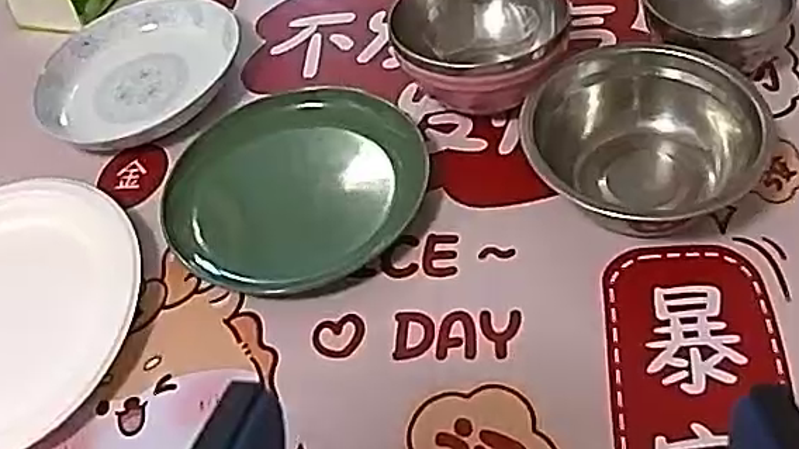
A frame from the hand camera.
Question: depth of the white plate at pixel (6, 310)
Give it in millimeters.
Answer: 492

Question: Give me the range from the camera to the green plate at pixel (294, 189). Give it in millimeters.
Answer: 544

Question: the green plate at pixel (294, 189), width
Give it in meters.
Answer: 0.170

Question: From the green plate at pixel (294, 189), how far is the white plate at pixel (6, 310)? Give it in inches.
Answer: 8.4

